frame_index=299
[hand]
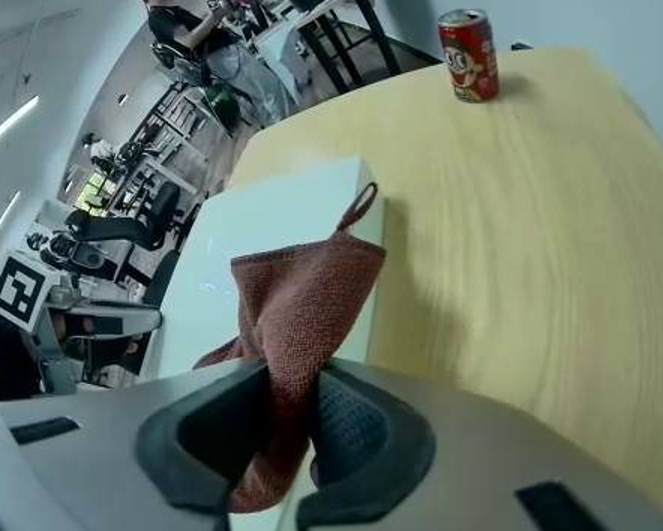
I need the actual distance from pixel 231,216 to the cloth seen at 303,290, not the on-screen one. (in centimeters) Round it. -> About 16 centimetres.
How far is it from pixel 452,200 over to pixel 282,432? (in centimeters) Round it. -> About 20 centimetres.
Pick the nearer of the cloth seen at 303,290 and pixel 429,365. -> The cloth seen at 303,290.
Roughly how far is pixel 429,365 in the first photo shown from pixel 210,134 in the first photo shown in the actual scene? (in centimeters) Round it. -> About 413 centimetres.
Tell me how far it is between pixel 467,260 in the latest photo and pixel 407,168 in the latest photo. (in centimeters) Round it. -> About 11 centimetres.
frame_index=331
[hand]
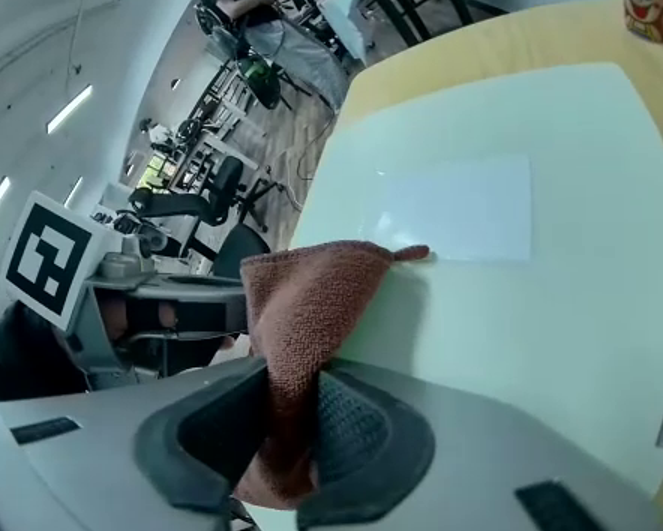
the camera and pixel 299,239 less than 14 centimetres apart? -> No.
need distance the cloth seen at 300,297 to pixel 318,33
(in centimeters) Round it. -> About 268 centimetres.
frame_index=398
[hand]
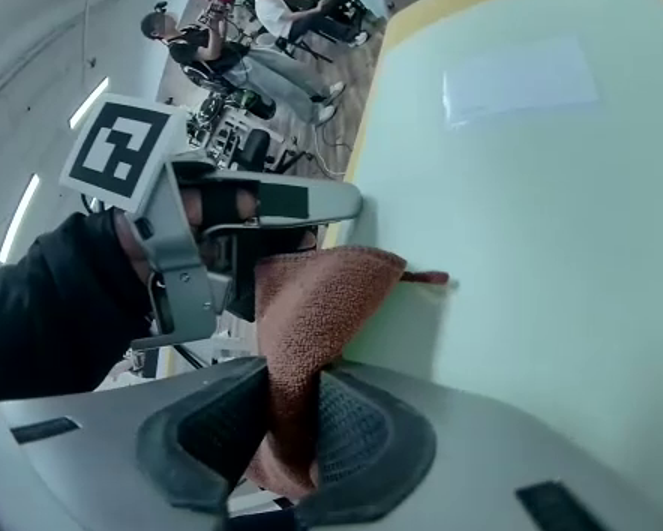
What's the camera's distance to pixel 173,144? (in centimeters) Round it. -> About 9 centimetres.
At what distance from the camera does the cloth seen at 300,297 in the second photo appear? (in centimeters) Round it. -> About 10 centimetres.
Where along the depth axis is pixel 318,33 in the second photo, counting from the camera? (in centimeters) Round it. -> About 156 centimetres.
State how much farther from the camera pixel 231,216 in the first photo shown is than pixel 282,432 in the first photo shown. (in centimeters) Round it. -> About 13 centimetres.
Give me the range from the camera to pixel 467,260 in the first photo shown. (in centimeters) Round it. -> About 16 centimetres.
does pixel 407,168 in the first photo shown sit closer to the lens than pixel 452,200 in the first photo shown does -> No.
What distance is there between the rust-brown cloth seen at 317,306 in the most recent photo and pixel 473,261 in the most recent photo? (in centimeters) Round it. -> About 8 centimetres.
